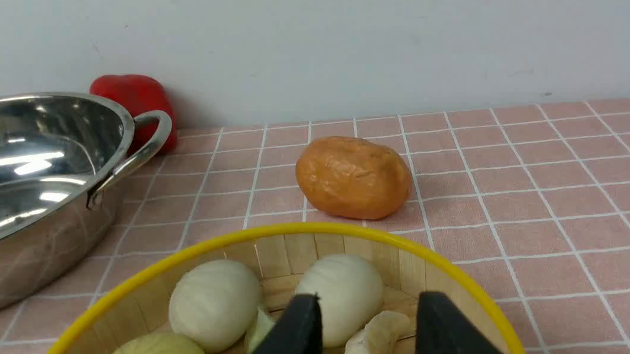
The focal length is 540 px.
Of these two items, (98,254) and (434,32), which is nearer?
(98,254)

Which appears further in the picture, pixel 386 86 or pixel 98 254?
pixel 386 86

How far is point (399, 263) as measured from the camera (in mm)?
300

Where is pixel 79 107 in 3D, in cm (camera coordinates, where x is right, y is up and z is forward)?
(-18.5, 5.5, 43.6)

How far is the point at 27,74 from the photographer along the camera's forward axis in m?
0.536

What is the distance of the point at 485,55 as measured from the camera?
50.7 centimetres

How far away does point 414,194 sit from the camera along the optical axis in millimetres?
405

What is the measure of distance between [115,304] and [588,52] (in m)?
0.462

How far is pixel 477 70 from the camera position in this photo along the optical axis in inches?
20.32

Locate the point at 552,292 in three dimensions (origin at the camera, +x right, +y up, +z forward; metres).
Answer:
(0.137, -0.066, 0.304)

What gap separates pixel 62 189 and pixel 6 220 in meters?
0.046

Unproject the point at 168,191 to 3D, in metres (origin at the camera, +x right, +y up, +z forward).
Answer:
(-0.118, -0.012, 0.442)

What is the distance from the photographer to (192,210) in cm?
41.3

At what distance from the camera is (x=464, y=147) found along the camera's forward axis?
0.460 metres

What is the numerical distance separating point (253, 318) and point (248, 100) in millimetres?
310

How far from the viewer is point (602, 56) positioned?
19.83 inches

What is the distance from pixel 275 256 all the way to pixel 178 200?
0.143 metres

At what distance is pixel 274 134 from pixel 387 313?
0.280m

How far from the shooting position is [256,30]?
0.499m

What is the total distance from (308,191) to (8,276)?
187mm
